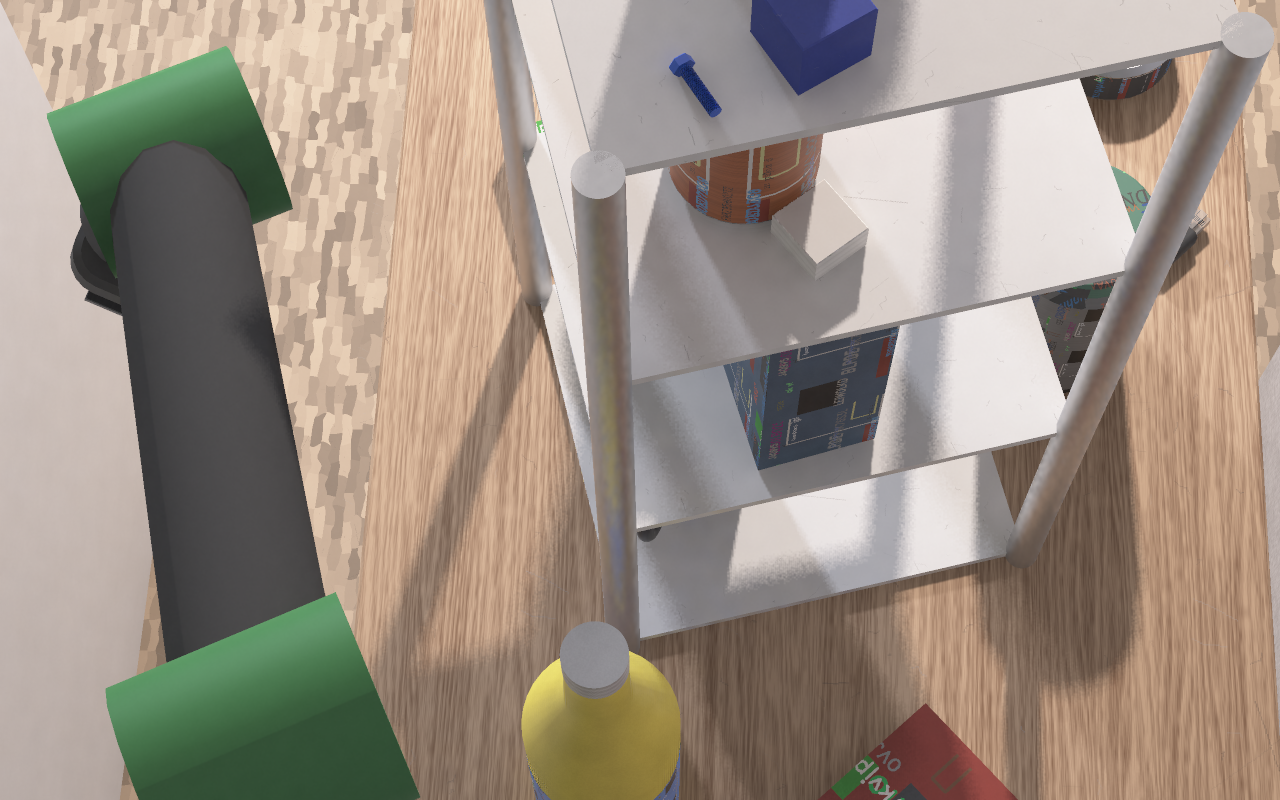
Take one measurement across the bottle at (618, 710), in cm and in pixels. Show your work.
True span ≈ 7.4 cm
Opposite edges: (523, 710), (679, 710)
Apparent span = 679 - 523 = 156 px
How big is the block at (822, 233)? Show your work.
True span ≈ 3.2 cm
Opposite edges: (794, 201), (844, 258)
Apparent span = √((844 - 794)² + (258 - 201)²) = 76 px
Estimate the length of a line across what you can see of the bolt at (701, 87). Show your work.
True span ≈ 2.5 cm
Opposite edges: (675, 57), (721, 110)
Apparent span = √((721 - 675)² + (110 - 57)²) = 70 px
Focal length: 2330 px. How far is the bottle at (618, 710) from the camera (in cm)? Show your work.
Distance = focal length × true span / apparent span = 2330 × 7.4 / 156 = 110.5 cm
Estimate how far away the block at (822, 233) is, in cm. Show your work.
Distance = focal length × true span / apparent span = 2330 × 3.2 / 76 = 98.1 cm
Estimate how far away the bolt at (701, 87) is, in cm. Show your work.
Distance = focal length × true span / apparent span = 2330 × 2.5 / 70 = 83.2 cm
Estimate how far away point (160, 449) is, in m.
0.84
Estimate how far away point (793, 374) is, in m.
1.05
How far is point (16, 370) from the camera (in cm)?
172.1
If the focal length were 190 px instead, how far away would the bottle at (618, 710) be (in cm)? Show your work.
Distance = focal length × true span / apparent span = 190 × 7.4 / 156 = 9.0 cm
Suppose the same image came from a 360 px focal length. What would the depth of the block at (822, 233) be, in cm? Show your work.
Distance = focal length × true span / apparent span = 360 × 3.2 / 76 = 15.2 cm
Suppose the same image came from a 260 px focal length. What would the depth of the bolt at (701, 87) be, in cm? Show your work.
Distance = focal length × true span / apparent span = 260 × 2.5 / 70 = 9.3 cm
